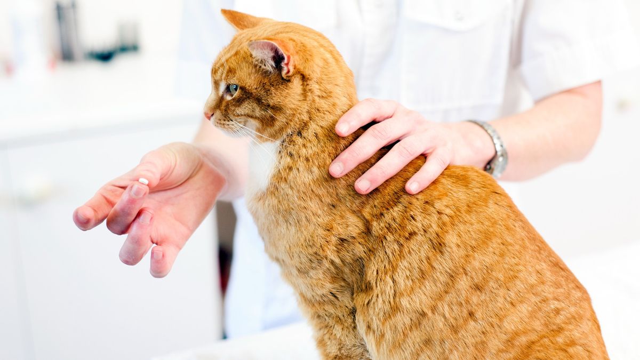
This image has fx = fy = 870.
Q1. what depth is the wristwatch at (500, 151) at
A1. About 80.3 centimetres.

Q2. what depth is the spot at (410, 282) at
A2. About 63.8 centimetres.

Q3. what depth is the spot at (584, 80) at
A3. About 89.0 centimetres.

